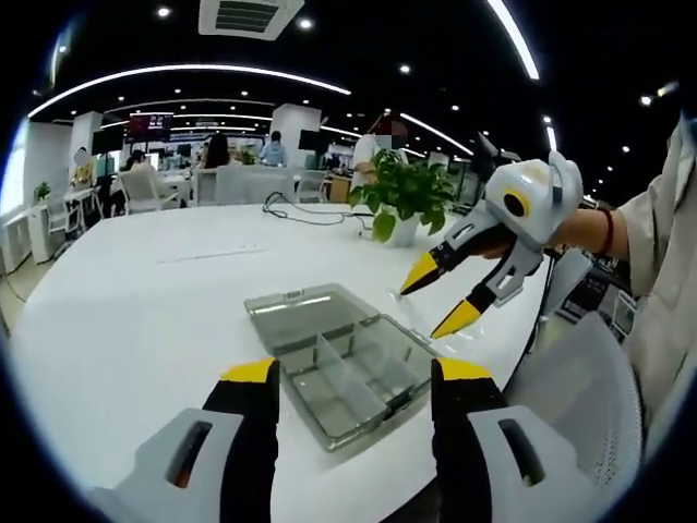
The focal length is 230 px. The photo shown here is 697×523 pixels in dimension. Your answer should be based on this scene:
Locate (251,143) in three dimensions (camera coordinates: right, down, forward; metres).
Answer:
(-2.609, -3.152, 5.186)

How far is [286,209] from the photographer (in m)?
1.019

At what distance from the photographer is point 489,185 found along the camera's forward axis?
0.566ft

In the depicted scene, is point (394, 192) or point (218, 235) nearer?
point (218, 235)

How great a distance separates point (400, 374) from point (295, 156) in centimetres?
505.0

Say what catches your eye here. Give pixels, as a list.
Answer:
- clear divider (327, 374)

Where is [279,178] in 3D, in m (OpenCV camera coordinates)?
(-0.373, -0.450, 1.151)

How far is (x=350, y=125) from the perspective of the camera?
526.8cm

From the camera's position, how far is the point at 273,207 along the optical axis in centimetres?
101.8

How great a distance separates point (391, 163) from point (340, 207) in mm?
590

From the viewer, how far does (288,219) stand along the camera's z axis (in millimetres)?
864

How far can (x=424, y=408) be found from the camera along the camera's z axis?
21.4 cm

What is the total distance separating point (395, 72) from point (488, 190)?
435.9 cm

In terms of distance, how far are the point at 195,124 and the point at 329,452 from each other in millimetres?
7156

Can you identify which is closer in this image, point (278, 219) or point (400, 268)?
point (400, 268)

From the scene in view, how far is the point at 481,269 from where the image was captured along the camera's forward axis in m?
0.682

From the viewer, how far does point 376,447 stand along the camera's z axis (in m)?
0.166

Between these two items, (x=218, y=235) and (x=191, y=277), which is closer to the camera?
(x=191, y=277)
